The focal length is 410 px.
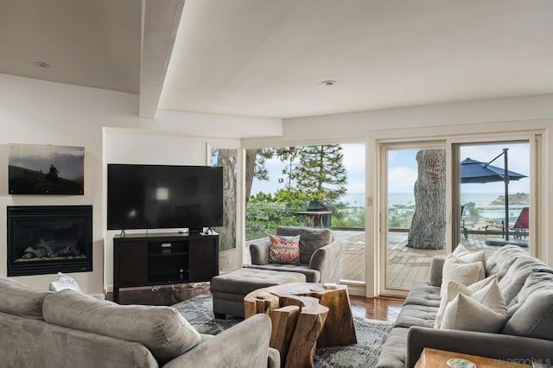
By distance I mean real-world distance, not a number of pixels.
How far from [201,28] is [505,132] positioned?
3662mm

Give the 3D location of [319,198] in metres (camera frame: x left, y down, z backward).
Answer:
(-0.61, 0.20, -5.83)

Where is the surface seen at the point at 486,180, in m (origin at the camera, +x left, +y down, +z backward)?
(-2.47, -0.05, -4.79)

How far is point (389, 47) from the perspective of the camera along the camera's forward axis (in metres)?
3.00

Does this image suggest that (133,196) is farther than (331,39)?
Yes

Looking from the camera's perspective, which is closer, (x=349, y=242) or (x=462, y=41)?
(x=462, y=41)

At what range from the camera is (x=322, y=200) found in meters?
5.81

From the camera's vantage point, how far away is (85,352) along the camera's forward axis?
166 cm

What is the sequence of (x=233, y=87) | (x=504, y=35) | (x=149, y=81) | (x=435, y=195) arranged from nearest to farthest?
(x=504, y=35) → (x=149, y=81) → (x=233, y=87) → (x=435, y=195)

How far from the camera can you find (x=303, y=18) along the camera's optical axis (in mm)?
2523

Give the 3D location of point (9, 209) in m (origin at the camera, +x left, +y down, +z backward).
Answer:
(2.88, 0.27, -4.39)

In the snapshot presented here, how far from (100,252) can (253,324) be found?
3378 millimetres

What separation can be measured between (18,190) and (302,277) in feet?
10.5

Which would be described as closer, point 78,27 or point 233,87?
point 78,27

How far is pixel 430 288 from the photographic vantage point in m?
3.67

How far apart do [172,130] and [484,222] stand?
13.3 ft

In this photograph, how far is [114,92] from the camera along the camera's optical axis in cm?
497

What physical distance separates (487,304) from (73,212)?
4354 millimetres

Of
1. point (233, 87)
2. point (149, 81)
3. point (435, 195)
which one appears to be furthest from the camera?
point (435, 195)

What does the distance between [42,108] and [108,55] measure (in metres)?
1.50

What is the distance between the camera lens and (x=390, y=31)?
8.88ft

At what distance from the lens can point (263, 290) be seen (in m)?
3.51

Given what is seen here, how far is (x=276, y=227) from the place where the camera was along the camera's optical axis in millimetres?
5871
